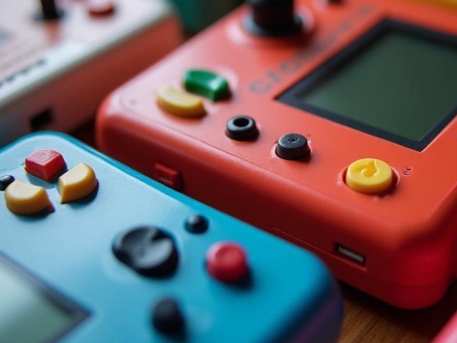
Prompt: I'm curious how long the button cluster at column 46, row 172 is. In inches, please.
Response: around 0.8 inches

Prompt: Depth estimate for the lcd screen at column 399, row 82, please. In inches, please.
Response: Somewhere near 11.3 inches.

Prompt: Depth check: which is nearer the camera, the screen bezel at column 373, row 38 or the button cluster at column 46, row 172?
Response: The nearer one is the button cluster.

